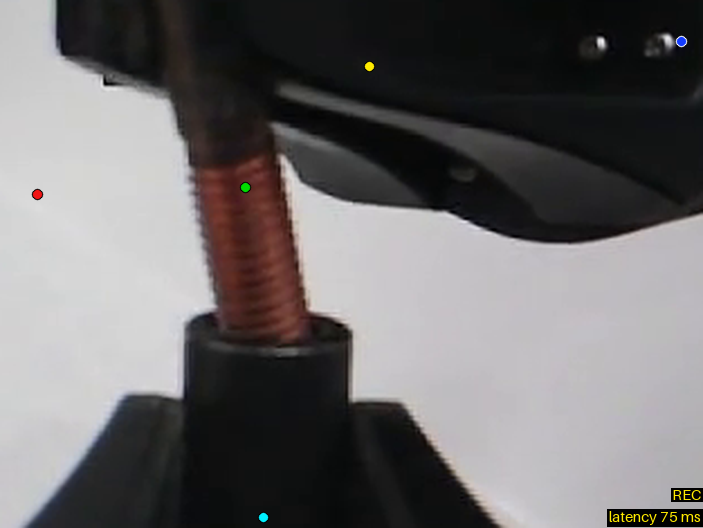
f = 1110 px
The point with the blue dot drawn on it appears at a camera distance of 0.131 m.
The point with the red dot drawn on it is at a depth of 0.808 m.
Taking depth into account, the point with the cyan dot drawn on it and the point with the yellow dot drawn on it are 0.045 m apart.
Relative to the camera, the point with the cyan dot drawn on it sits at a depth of 0.108 m.
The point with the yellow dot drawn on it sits 0.107 m from the camera.
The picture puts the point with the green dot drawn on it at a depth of 0.105 m.
